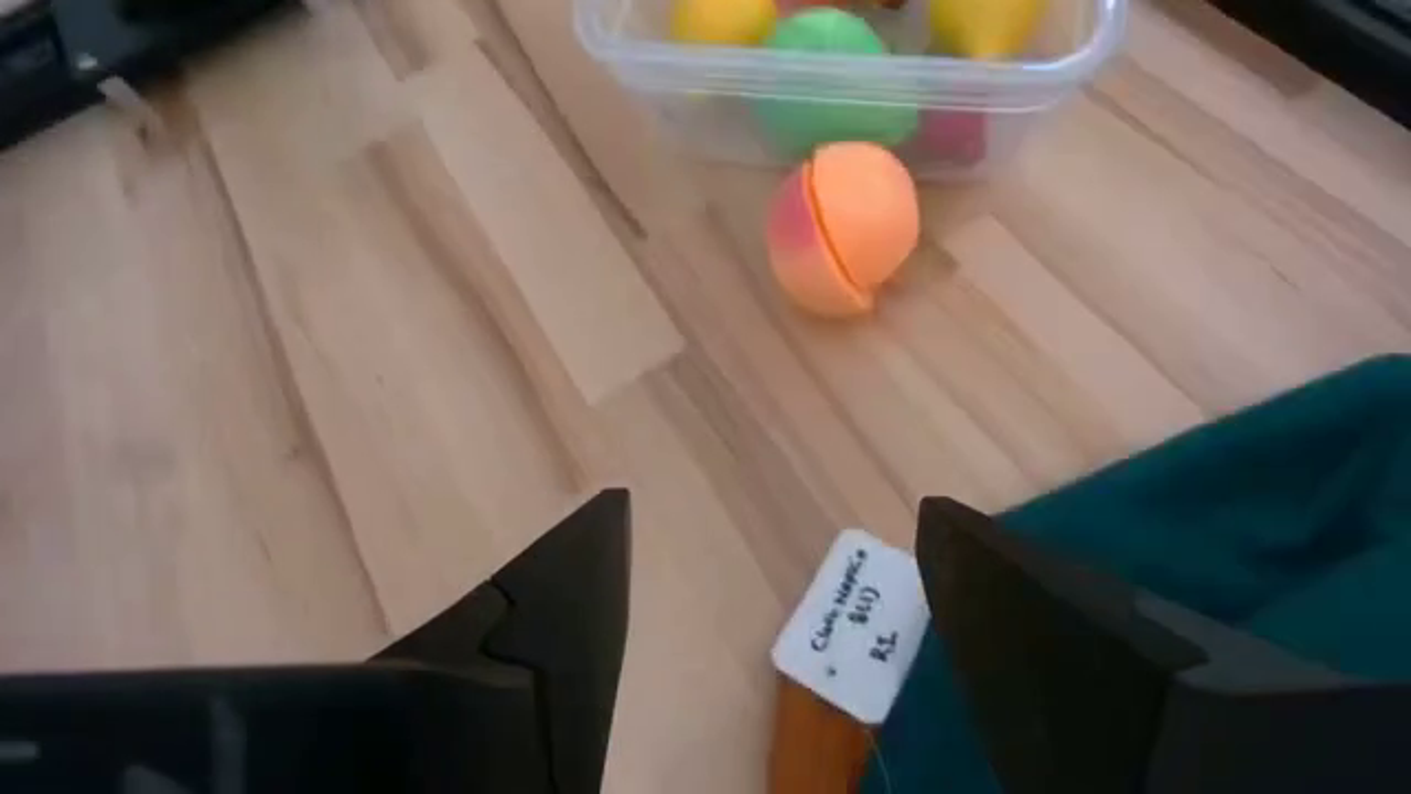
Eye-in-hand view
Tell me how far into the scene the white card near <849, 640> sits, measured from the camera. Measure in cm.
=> 21 centimetres.
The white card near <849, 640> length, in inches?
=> 2 inches.
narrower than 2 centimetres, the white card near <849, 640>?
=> No.
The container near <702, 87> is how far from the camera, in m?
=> 0.24 metres.
